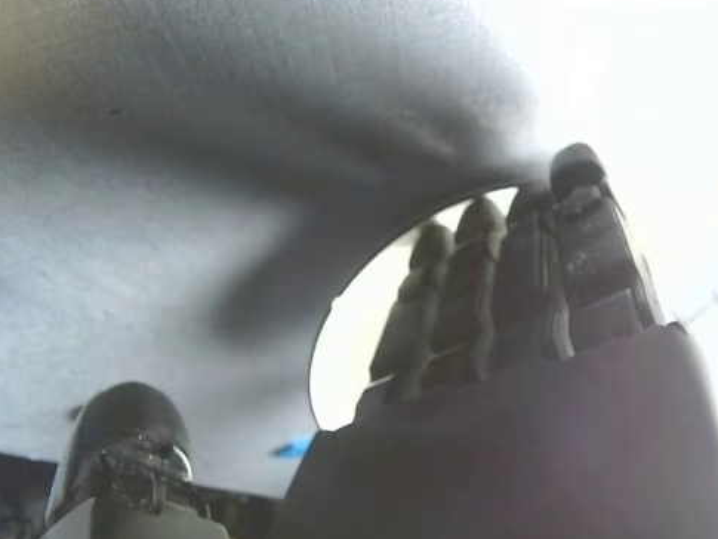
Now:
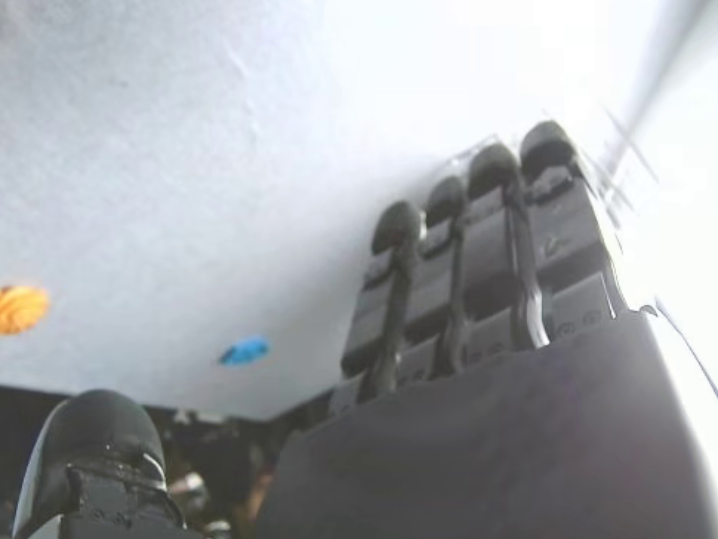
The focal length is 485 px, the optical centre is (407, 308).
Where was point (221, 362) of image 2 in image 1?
[274, 455]
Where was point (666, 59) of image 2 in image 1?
out of view
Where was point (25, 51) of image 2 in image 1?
[253, 238]
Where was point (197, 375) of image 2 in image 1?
[247, 463]
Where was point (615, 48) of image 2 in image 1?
out of view
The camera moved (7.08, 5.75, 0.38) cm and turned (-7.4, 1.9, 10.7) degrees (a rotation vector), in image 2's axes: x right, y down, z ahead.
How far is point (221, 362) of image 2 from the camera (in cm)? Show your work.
Same point in image 1: (274, 455)
Lens distortion: small
With the camera's turn undone = (274, 455) rotated by (7.4, -1.9, -10.7) degrees = (285, 413)
Parallax in x = 285 - 221 = 64 px
Pixels from centre = 285 - 407 = -122 px
Depth = (focal length * move right - pixels from centre * move ahead) / parallax = (485 * 7.08 - (-122) * 0.38) / 64 = (3433.8 - (-46.36)) / 64 = 3480.16 / 64 = 54.4 cm
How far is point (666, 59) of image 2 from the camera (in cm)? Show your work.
Same point in image 1: out of view, so can't triangulate
Depth by eye: about 45.3 cm
